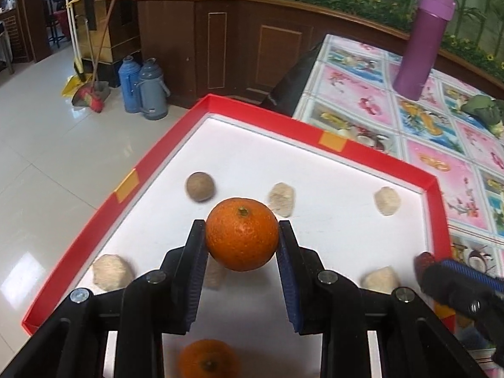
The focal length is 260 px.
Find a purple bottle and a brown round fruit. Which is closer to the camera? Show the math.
Purple bottle: pixel (423, 46), depth ~ 35.0 cm
Brown round fruit: pixel (200, 186), depth ~ 19.0 cm
Comparison: 19.0 < 35.0
Answer: brown round fruit
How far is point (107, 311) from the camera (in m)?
0.07
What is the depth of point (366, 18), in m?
1.10
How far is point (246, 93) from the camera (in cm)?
163.5
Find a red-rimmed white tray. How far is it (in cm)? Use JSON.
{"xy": [266, 117], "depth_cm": 25.9}
